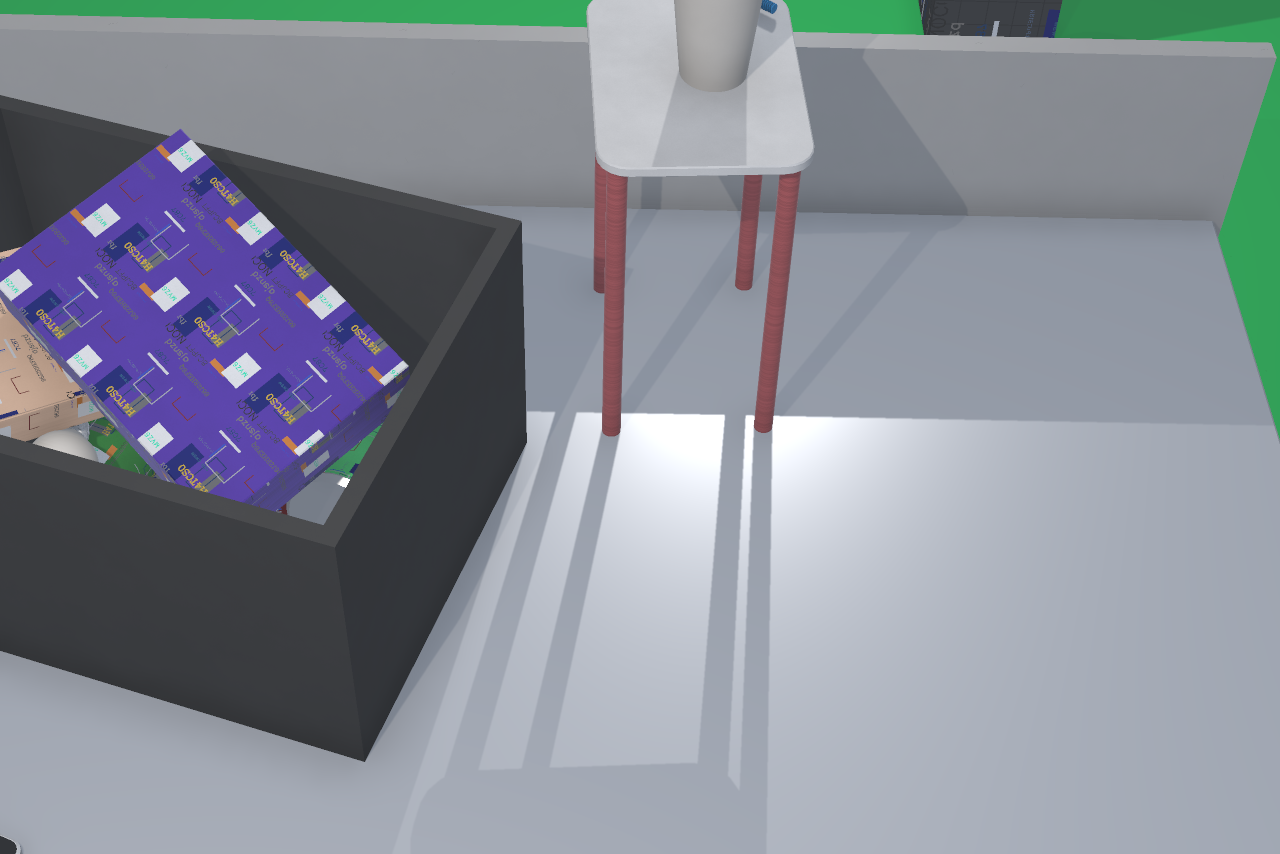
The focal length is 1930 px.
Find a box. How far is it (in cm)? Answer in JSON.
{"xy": [203, 331], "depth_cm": 120.2}
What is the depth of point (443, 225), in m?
1.30
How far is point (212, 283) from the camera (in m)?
1.21
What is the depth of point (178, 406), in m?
1.18
